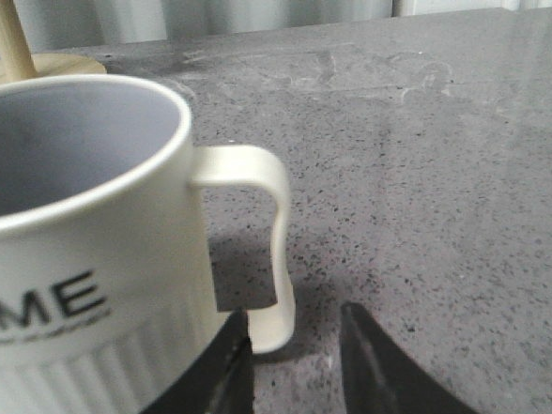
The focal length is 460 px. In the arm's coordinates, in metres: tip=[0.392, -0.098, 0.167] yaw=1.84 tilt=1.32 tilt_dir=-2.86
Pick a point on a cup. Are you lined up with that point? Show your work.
Cup: at (85, 264)
Going straight down, the gripper lands: below the picture
Offset right in the picture ≈ -0.044 m
Offset up in the picture ≈ -0.004 m
Picture right, in the arm's axes = (cos(yaw), sin(yaw)) = (cos(1.84), sin(1.84)) = (-0.266, 0.964)
Picture up, in the arm's axes = (-sin(yaw), cos(yaw)) = (-0.964, -0.266)
Move = offset right × picture right + offset up × picture up = -0.044 × (-0.266, 0.964) + (-0.004) × (-0.964, -0.266) = (0.016, -0.041) m
New position = tip + move = (0.392, -0.098) + (0.016, -0.041) = (0.408, -0.139) m
Length of the move = √(0.016² + (-0.041)²) = 0.044 m
Lined up (within 0.02 m)? 0.044 ≥ 0.02, so no
